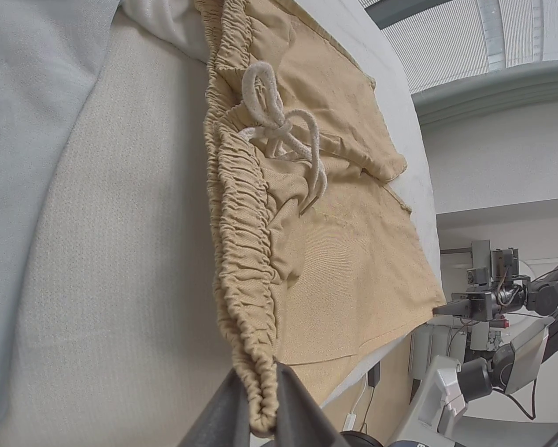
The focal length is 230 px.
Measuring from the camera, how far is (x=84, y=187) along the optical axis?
0.10 metres

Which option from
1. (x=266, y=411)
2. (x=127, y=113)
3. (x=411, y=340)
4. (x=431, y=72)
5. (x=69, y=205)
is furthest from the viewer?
(x=411, y=340)

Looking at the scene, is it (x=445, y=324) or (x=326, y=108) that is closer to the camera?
(x=326, y=108)

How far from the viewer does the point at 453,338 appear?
1.74m

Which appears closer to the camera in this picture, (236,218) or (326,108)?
(236,218)

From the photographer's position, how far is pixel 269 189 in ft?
0.41

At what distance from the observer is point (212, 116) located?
0.12 m

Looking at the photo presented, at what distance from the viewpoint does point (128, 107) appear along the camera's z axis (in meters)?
0.12

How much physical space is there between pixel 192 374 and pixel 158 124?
16.5 cm

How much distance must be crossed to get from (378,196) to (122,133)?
0.36 meters

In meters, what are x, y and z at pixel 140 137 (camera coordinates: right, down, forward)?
(-0.084, -0.055, 0.123)

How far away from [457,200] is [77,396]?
2.27 m

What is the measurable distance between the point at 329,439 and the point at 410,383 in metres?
3.05

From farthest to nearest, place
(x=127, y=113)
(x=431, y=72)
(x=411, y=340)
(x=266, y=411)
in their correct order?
(x=411, y=340) > (x=431, y=72) > (x=127, y=113) > (x=266, y=411)

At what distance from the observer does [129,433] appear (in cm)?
8.2

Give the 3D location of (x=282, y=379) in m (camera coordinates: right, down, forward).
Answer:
(0.002, 0.054, 0.069)

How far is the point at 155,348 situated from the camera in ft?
0.35

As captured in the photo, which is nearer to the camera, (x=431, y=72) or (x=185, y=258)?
(x=185, y=258)

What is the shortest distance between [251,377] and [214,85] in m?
0.15

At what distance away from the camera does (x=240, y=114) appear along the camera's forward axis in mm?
126

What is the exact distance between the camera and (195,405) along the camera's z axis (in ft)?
0.38

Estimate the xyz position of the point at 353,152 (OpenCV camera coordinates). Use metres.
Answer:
(0.091, -0.087, 0.271)

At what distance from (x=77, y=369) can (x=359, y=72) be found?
1.928 ft
